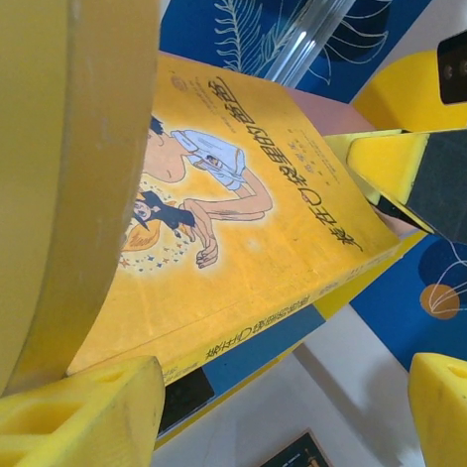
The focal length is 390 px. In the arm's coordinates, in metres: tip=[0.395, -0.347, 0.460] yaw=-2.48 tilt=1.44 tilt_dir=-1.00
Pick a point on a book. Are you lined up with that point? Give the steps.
Book: at (252, 223)
Spot straight below the gripper: (238, 416)
Offset right in the picture ≈ -0.005 m, after correcting for the viewing angle (in raw pixels, the point is right of the landing spot)
Offset up in the picture ≈ 0.080 m
Picture right, in the arm's axes = (cos(yaw), sin(yaw)) = (cos(-2.48), sin(-2.48)) = (-0.789, -0.614)
Picture up, in the arm's axes = (-sin(yaw), cos(yaw)) = (0.614, -0.789)
Move = offset right · picture right + offset up · picture up = -0.005 · (-0.789, -0.614) + 0.080 · (0.614, -0.789) = (0.053, -0.060) m
New position = tip + move = (0.395, -0.347) + (0.053, -0.060) = (0.448, -0.407) m
Distance to move = √(0.053² + (-0.060)²) = 0.080 m
Lined up (within 0.02 m)? 0.080 ≥ 0.02, so no
